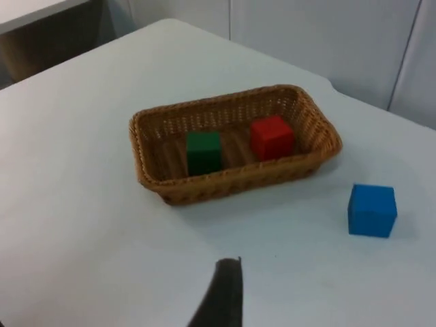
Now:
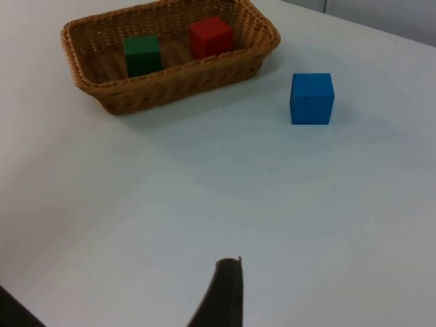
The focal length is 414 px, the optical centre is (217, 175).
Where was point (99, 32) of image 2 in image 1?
[164, 121]
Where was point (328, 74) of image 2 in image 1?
[391, 188]
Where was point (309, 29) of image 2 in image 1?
[371, 127]
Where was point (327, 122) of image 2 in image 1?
[387, 236]
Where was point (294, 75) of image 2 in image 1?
[355, 186]
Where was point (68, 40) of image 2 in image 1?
[135, 131]
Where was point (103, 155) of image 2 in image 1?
[156, 250]
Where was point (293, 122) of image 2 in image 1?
[350, 232]
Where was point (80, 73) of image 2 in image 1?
[143, 168]
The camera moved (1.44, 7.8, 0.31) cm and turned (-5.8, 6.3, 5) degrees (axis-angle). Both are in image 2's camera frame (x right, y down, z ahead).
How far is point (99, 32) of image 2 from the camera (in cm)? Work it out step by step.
In image 1: (164, 121)
Lens distortion: small
Corrected for the turn = (164, 121) rotated by (5.8, -6.3, -5) degrees = (109, 83)
Parallax in y = 83 − 32 = 51 px
Pixels from centre = 83 − 175 = -92 px
Depth = (focal length × move down − pixels from centre × move ahead) ÷ parallax = (414 × 7.8 − (-92) × 0.31) ÷ 51 = (3229.2 − (-28.52)) ÷ 51 = 3257.72 ÷ 51 = 63.9 cm
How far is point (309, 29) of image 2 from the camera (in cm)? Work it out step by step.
In image 1: (371, 127)
Lens distortion: small
Corrected for the turn = (371, 127) rotated by (5.8, -6.3, -5) degrees = (317, 75)
Parallax in y = 75 − 29 = 46 px
Pixels from centre = 75 − 175 = -100 px
Depth = (focal length × move down − pixels from centre × move ahead) ÷ parallax = (414 × 7.8 − (-100) × 0.31) ÷ 46 = (3229.2 − (-31)) ÷ 46 = 3260.2 ÷ 46 = 70.9 cm
